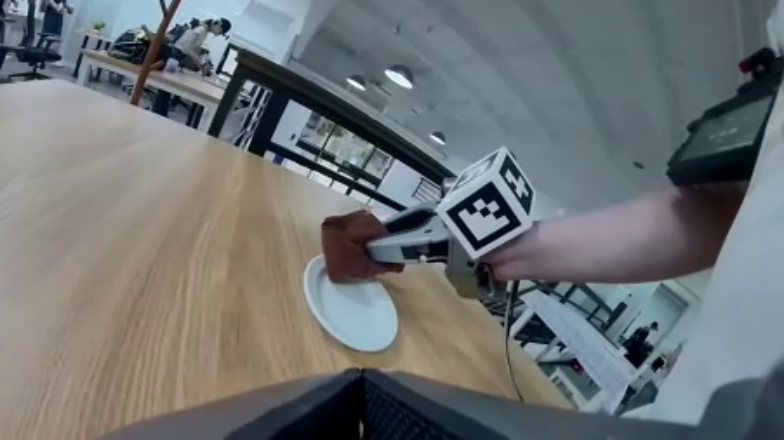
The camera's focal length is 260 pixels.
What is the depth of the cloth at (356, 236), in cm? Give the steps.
Actual span ≈ 8.8 cm
Edges: (351, 213), (367, 279)
Span in pixels = sqrt((367 - 351)^2 + (279 - 213)^2) = 68 px
Depth = focal length * actual span / span in pixels = 260 * 8.8 / 68 = 33.6 cm
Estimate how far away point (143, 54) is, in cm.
119.4
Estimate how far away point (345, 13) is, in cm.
380.7
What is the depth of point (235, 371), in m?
0.166
